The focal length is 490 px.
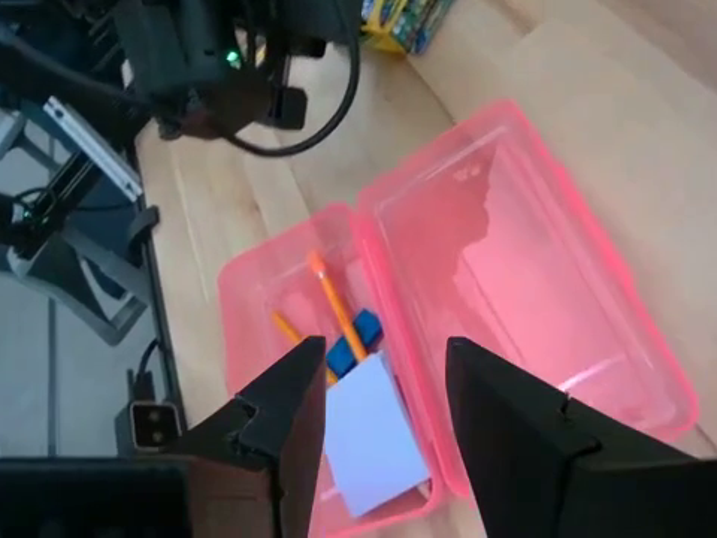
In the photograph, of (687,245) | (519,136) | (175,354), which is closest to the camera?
(687,245)

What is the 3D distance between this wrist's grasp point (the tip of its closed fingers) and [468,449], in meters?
0.026

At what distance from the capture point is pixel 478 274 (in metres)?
0.310

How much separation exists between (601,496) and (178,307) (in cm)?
48.0

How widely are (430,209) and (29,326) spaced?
3116mm

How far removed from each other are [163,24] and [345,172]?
18.9cm

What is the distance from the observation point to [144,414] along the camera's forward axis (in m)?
0.398

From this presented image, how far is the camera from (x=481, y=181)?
33.0cm

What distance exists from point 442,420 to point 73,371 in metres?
2.467

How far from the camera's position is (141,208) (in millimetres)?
591

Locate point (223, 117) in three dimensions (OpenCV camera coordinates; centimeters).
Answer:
(-7.9, -8.9, 28.2)

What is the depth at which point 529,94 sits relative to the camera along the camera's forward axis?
13.03 inches

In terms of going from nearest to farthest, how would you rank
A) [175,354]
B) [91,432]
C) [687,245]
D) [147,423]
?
[687,245], [147,423], [175,354], [91,432]

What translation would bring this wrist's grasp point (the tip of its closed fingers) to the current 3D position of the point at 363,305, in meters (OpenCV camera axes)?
(-0.005, 0.007, 0.241)

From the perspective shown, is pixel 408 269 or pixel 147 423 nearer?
pixel 408 269

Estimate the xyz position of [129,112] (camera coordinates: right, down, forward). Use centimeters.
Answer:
(-31.7, -21.5, 65.9)

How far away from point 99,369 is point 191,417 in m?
2.027

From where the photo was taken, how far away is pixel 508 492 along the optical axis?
76 mm

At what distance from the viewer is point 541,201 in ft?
0.989

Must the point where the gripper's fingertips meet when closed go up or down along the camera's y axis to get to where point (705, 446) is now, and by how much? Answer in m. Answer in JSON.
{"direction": "down", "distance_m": 0.061}

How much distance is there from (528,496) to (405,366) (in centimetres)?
23.1

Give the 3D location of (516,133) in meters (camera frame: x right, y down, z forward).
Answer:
(0.105, -0.090, 0.326)

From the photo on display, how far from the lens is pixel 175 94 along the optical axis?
251 millimetres

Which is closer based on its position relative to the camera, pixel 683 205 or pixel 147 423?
pixel 683 205

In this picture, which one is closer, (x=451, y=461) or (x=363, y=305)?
(x=451, y=461)

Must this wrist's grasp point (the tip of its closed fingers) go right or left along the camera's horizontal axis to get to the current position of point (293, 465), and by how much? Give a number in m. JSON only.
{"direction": "left", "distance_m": 0.017}

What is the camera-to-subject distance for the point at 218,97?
0.870ft
